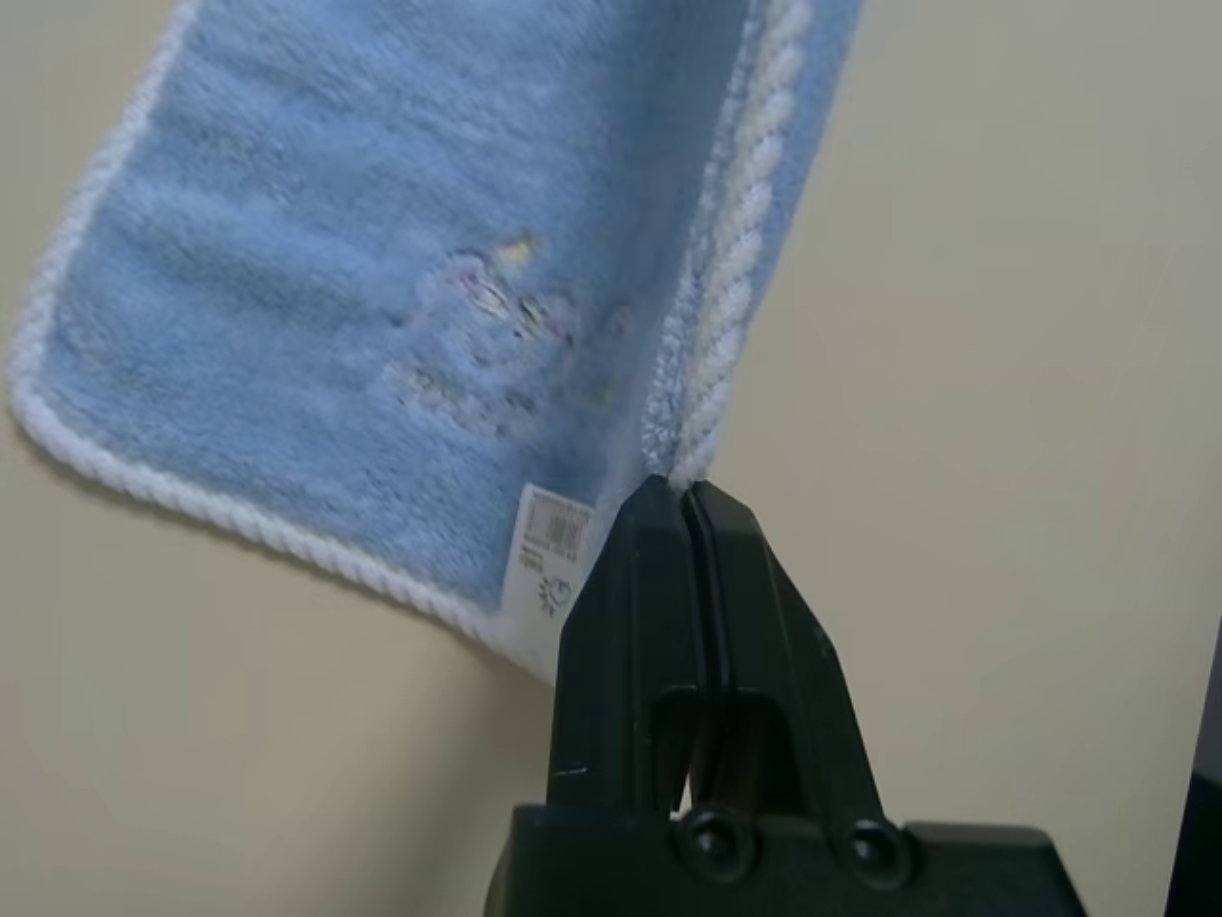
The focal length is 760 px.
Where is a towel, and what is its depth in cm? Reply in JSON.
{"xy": [405, 272], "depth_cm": 18.2}
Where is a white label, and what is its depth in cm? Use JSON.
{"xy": [545, 574], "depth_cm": 17.4}
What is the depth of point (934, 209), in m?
0.195
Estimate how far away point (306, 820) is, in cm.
17.1
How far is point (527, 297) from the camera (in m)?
0.186
